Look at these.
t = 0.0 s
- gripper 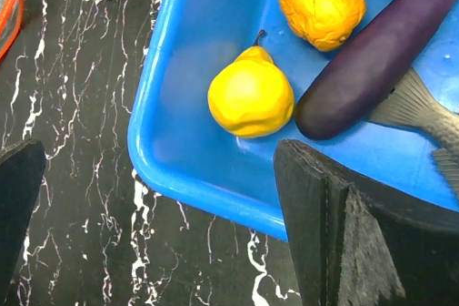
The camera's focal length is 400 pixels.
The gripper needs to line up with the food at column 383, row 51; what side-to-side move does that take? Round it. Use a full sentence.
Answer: Laterally, the food at column 383, row 51 lies away from the gripper tips by 0.16 meters right.
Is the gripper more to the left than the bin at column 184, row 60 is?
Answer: Yep.
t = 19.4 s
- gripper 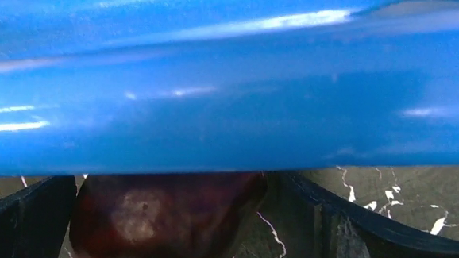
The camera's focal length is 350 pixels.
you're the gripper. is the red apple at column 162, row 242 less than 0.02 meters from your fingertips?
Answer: Nope.
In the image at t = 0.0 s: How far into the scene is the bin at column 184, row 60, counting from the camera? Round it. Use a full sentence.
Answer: From the lens, the bin at column 184, row 60 is about 0.31 meters away.
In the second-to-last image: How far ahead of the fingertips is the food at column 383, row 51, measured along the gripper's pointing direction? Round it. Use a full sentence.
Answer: The approach depth from the fingertips to the food at column 383, row 51 is about 0.13 meters.
